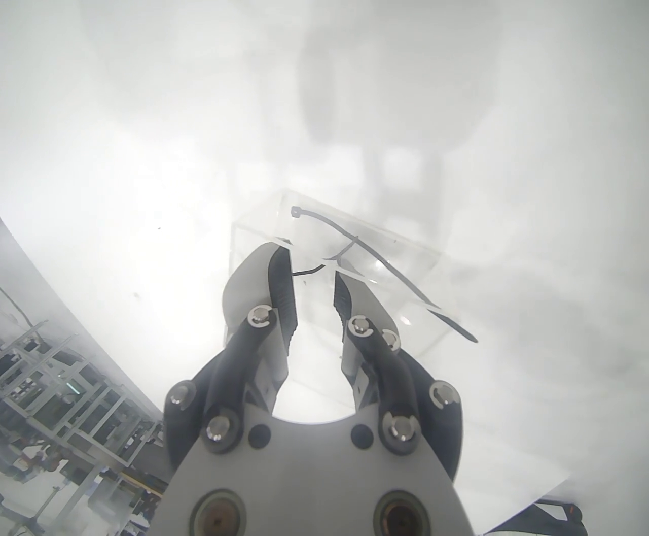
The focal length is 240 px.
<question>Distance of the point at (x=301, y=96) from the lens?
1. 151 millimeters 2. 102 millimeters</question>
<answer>2</answer>
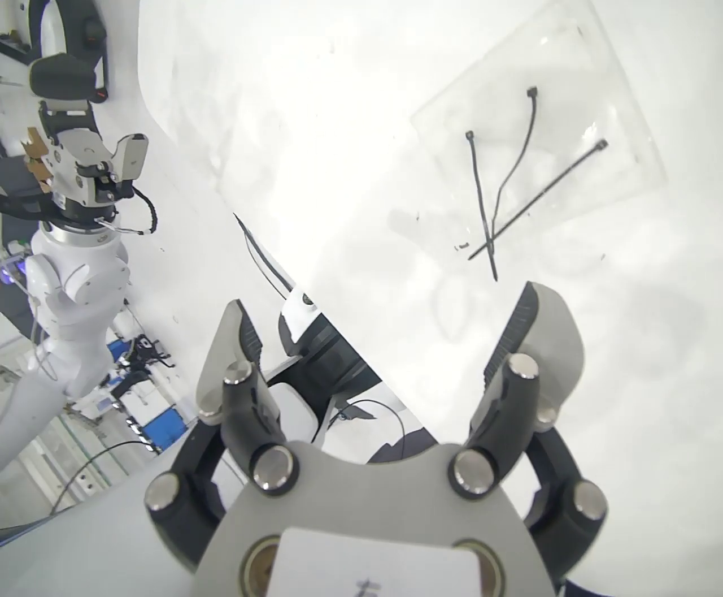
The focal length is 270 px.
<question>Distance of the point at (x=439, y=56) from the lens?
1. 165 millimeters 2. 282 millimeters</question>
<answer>1</answer>
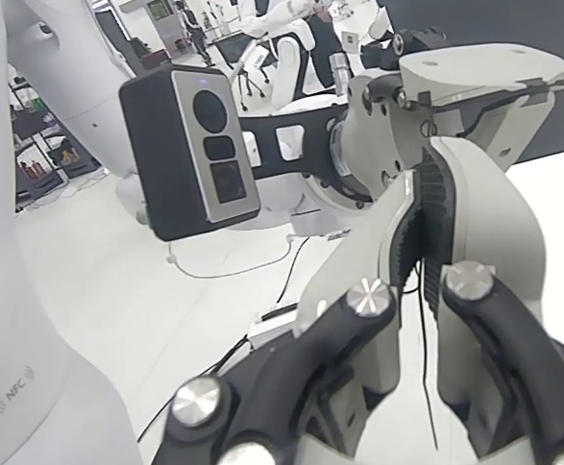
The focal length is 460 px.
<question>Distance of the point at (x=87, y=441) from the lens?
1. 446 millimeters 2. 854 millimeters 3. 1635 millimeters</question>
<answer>1</answer>
